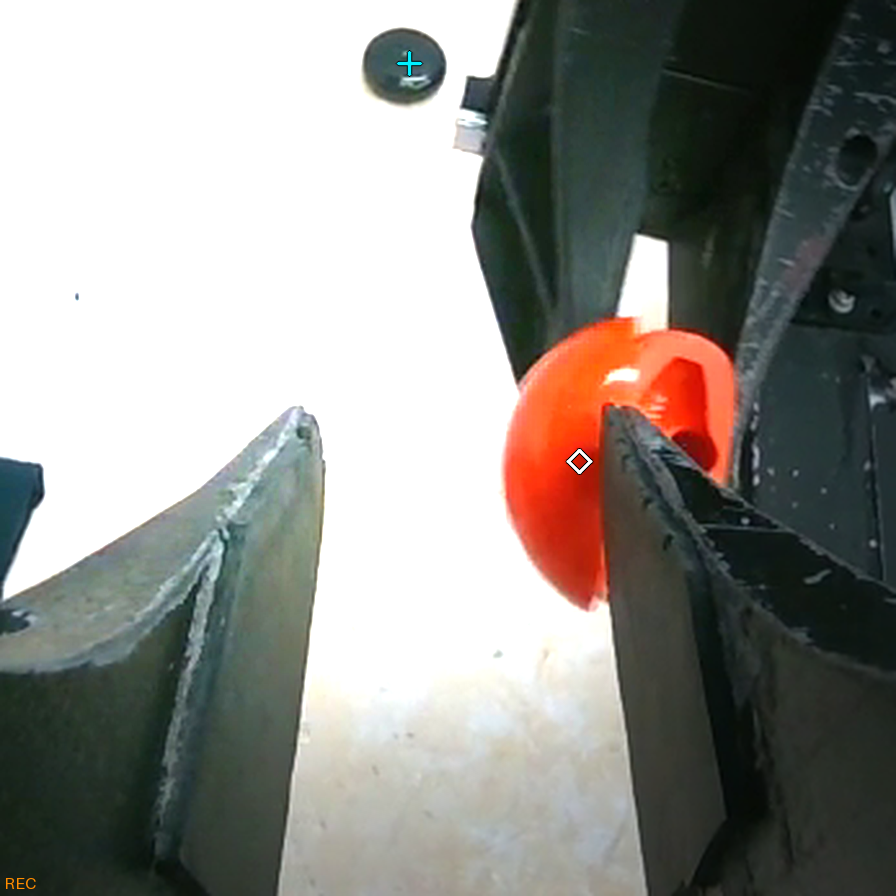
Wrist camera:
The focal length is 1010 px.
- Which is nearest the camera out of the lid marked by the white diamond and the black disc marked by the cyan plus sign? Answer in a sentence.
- Between the lid marked by the white diamond and the black disc marked by the cyan plus sign, the one that comes first in depth is the lid.
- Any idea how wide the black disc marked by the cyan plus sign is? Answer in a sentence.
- Side to side, the width of the black disc marked by the cyan plus sign is about 4.7 cm.
